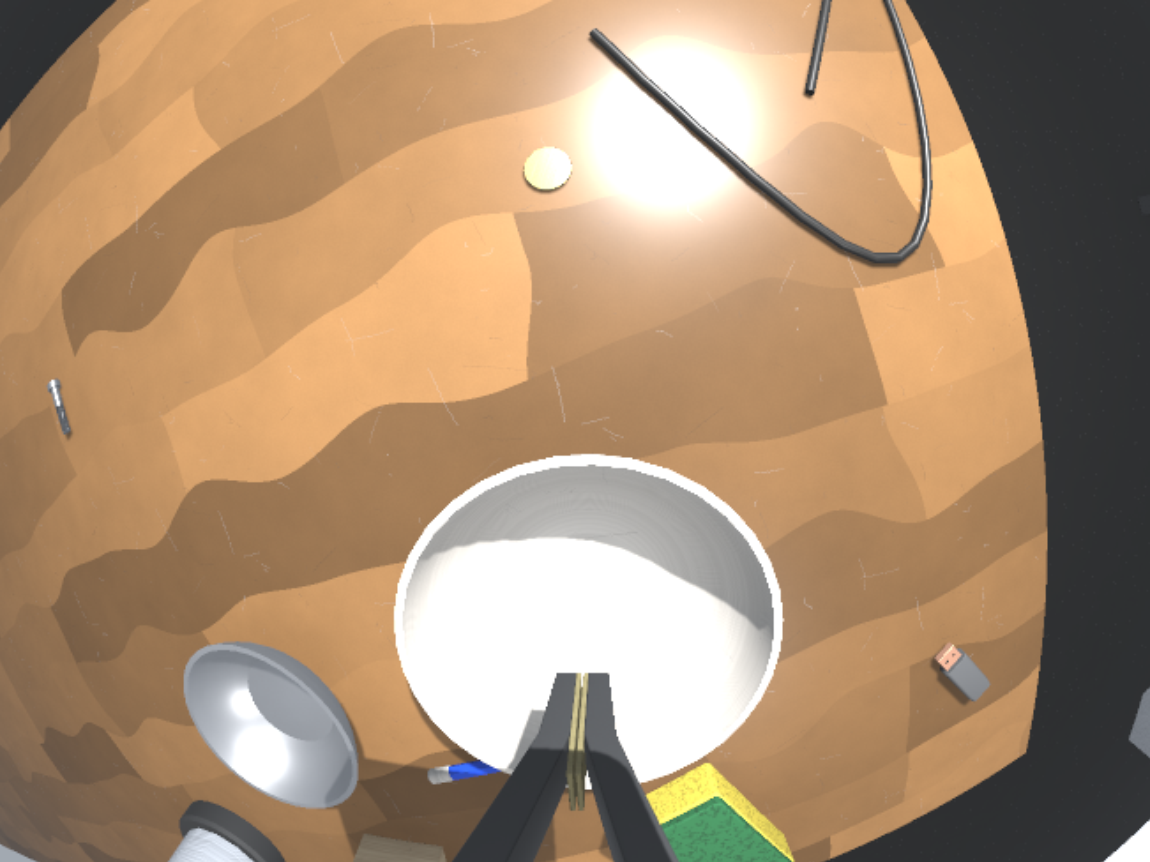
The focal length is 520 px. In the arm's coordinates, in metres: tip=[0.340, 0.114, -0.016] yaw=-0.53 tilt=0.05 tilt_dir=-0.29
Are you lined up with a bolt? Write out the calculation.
Bolt: at (59, 405)
Going straight down, the gripper lands at: (584, 585)
Error right in the picture ≈ -0.301 m
Error up in the picture ≈ 0.095 m
Picture right, in the arm's axes = (cos(yaw), sin(yaw)) = (cos(-0.53), sin(-0.53)) = (0.863, -0.506)
Picture up, in the arm's axes = (-sin(yaw), cos(yaw)) = (0.506, 0.863)
Move = error right × picture right + error up × picture up = -0.301 × (0.863, -0.506) + 0.095 × (0.506, 0.863) = (-0.212, 0.234) m
New position = tip + move = (0.340, 0.114) + (-0.212, 0.234) = (0.128, 0.348) m
Distance to move = √((-0.212)² + 0.234²) = 0.316 m
Lined up (within 0.02 m)? 0.316 ≥ 0.02, so no
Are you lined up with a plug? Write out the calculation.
Plug: at (961, 672)
Going straight down, the gripper lands at: (584, 585)
Error right in the picture ≈ 0.203 m
Error up in the picture ≈ -0.070 m
Picture right, in the arm's axes = (cos(yaw), sin(yaw)) = (cos(-0.53), sin(-0.53)) = (0.863, -0.506)
Picture up, in the arm's axes = (-sin(yaw), cos(yaw)) = (0.506, 0.863)
Move = error right × picture right + error up × picture up = 0.203 × (0.863, -0.506) + (-0.070) × (0.506, 0.863) = (0.140, -0.163) m
New position = tip + move = (0.340, 0.114) + (0.140, -0.163) = (0.480, -0.049) m
Distance to move = √(0.140² + (-0.163)²) = 0.215 m
Lined up (within 0.02 m)? 0.215 ≥ 0.02, so no
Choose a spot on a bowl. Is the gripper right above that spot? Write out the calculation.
Bowl: at (589, 608)
Going straight down, the gripper lands at: (584, 585)
Error right in the picture ≈ 0.002 m
Error up in the picture ≈ -0.012 m
Picture right, in the arm's axes = (cos(yaw), sin(yaw)) = (cos(-0.53), sin(-0.53)) = (0.863, -0.506)
Picture up, in the arm's axes = (-sin(yaw), cos(yaw)) = (0.506, 0.863)
Move = error right × picture right + error up × picture up = 0.002 × (0.863, -0.506) + (-0.012) × (0.506, 0.863) = (-0.004, -0.011) m
New position = tip + move = (0.340, 0.114) + (-0.004, -0.011) = (0.336, 0.103) m
Distance to move = √((-0.004)² + (-0.011)²) = 0.012 m
Lined up (within 0.02 m)? 0.012 < 0.02, so yes
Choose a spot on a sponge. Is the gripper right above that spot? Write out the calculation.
Sponge: at (719, 838)
Going straight down, the gripper lands at: (584, 585)
Error right in the picture ≈ 0.063 m
Error up in the picture ≈ -0.138 m
Picture right, in the arm's axes = (cos(yaw), sin(yaw)) = (cos(-0.53), sin(-0.53)) = (0.863, -0.506)
Picture up, in the arm's axes = (-sin(yaw), cos(yaw)) = (0.506, 0.863)
Move = error right × picture right + error up × picture up = 0.063 × (0.863, -0.506) + (-0.138) × (0.506, 0.863) = (-0.015, -0.151) m
New position = tip + move = (0.340, 0.114) + (-0.015, -0.151) = (0.325, -0.037) m
Distance to move = √((-0.015)² + (-0.151)²) = 0.152 m
Lined up (within 0.02 m)? 0.152 ≥ 0.02, so no
